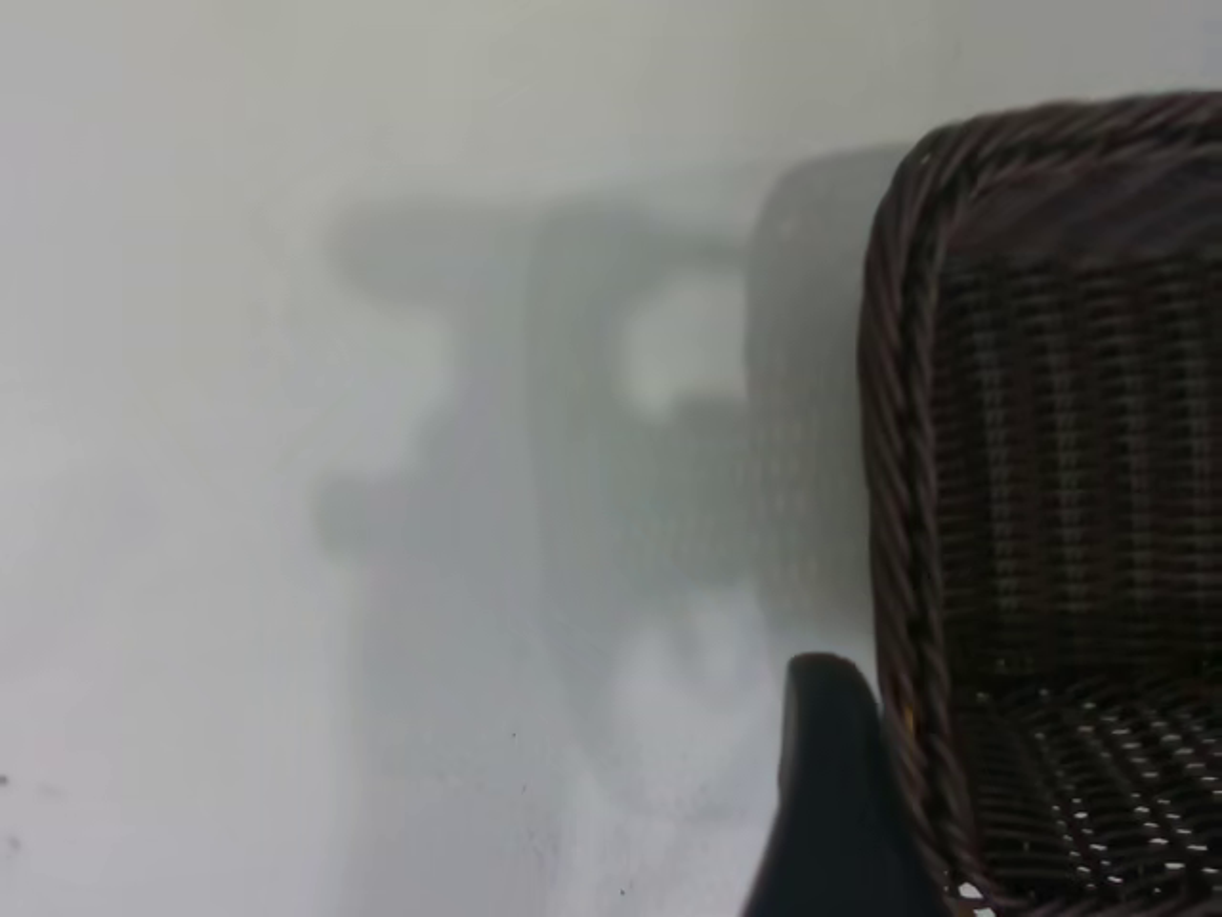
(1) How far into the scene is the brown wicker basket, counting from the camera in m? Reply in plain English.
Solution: About 0.360 metres from the camera.
